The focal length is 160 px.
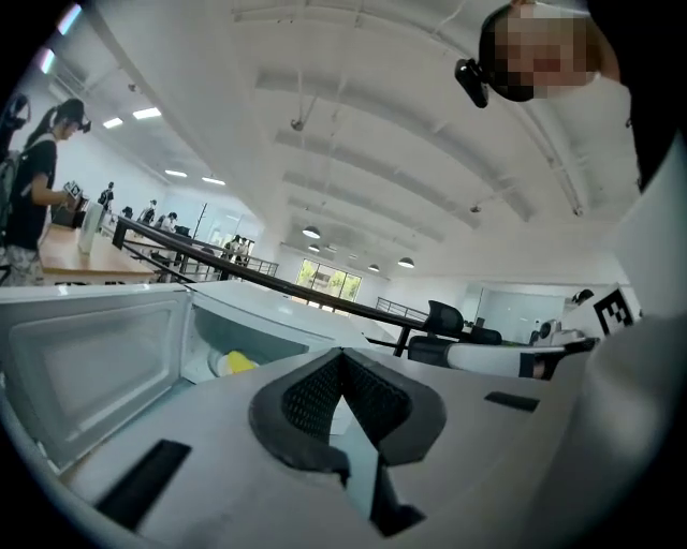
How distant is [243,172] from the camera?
8.631ft

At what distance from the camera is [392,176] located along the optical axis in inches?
126.92

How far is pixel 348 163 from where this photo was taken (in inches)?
122.15

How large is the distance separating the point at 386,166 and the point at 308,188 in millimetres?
2309

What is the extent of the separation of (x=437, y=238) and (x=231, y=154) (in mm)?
5709

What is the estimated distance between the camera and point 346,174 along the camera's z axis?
3.651m

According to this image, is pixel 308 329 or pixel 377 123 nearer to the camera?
pixel 308 329

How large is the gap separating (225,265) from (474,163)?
3.460m

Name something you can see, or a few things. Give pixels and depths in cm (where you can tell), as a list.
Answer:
- corn (238,362): 35.5 cm
- open door (86,365)

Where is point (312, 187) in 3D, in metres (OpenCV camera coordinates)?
(-0.861, -2.495, 4.304)

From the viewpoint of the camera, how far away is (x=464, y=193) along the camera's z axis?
9.116ft

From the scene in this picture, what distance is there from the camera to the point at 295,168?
3.811m

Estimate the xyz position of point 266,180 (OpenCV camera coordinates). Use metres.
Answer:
(-1.939, -2.376, 3.586)

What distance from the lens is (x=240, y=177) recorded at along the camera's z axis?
2.652 m

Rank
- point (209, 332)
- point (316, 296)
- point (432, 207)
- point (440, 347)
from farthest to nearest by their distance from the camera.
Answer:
point (432, 207) > point (316, 296) > point (440, 347) > point (209, 332)

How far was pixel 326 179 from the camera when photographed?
403.9 centimetres

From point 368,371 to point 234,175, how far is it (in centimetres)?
367.7

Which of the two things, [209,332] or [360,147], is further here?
[360,147]
